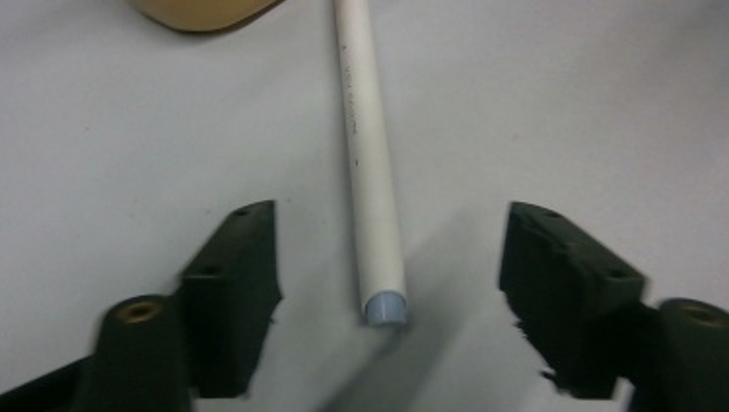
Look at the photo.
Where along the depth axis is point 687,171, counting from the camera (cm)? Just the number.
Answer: 15.2
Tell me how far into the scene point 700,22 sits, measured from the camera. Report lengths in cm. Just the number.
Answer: 18.9
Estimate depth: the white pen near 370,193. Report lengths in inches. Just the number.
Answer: 4.8
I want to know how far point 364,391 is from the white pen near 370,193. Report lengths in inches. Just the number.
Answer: 2.1
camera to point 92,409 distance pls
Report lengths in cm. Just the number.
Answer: 4.7
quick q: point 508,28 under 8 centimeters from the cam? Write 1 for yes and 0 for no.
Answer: 0
